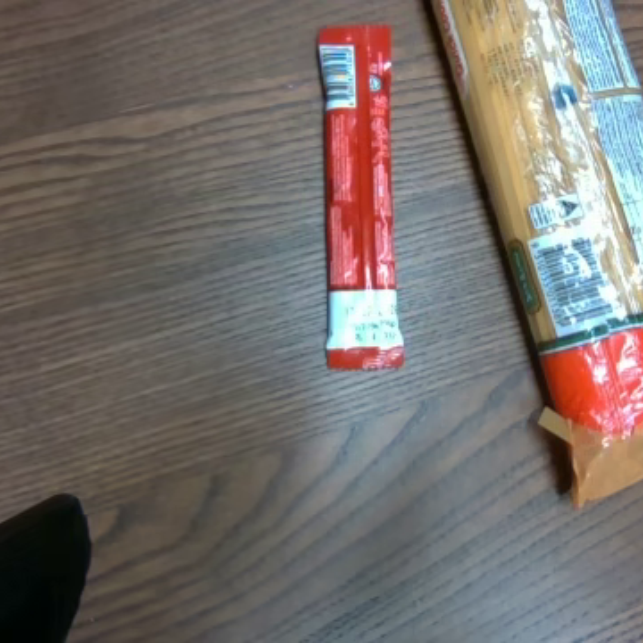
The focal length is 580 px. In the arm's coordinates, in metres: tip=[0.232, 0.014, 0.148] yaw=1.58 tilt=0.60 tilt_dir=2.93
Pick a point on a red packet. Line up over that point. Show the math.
Red packet: at (367, 342)
Going straight down, the gripper lands at: (329, 446)
Offset right in the image ~ 0.014 m
Offset up in the image ~ 0.045 m
Image right, in the arm's axes = (cos(yaw), sin(yaw)) = (cos(1.58), sin(1.58)) = (-0.009, 1.000)
Image up, in the arm's axes = (-sin(yaw), cos(yaw)) = (-1.000, -0.009)
Move = offset right * image right + offset up * image up = 0.014 * (-0.009, 1.000) + 0.045 * (-1.000, -0.009) = (-0.045, 0.014) m
Goal = tip + move = (0.232, 0.014) + (-0.045, 0.014) = (0.187, 0.028) m
Distance to move = sqrt((-0.045)**2 + 0.014**2) = 0.047 m
Lined up to begin with (within 0.02 m)? 0.047 >= 0.02, so no
